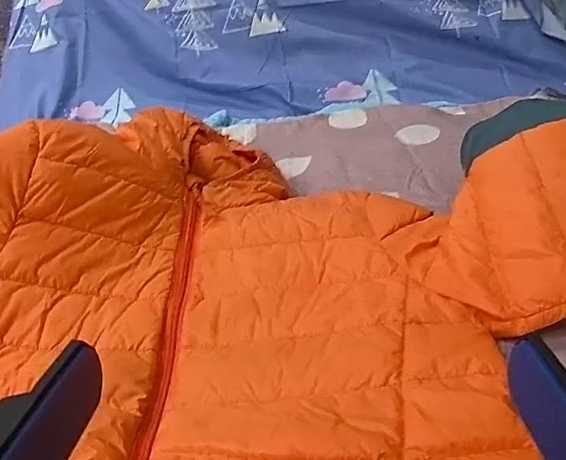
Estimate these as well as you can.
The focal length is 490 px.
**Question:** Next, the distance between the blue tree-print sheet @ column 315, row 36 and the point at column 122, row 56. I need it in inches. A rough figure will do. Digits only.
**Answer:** 18

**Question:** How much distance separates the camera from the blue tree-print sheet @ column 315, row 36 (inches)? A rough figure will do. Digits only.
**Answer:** 40

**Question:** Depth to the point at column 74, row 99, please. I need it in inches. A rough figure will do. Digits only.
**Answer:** 41

